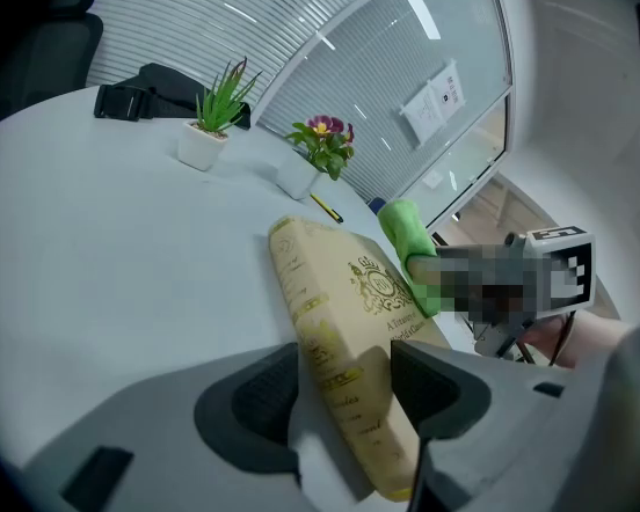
**Quick check: how far is the point at (315, 152) from the point at (341, 161) (centimetres)? Don't use digits.**
Four centimetres

**quick q: the point at (429, 330) farther from cam than the point at (194, 328)? Reply YES or NO.**
YES

**Calculate the distance from the point at (392, 140) to the point at (429, 330). Use centimetres. Don't use digits.**
One hundred six centimetres

**Given the point at (388, 297) and the point at (204, 300), return the one closer to the camera.**
The point at (204, 300)

**Depth to the point at (315, 152), please. Use centimetres. Don't use digits.**
Twenty-four centimetres

**Identify the one closer to the camera: the point at (392, 140) or the point at (341, 161).**
The point at (341, 161)

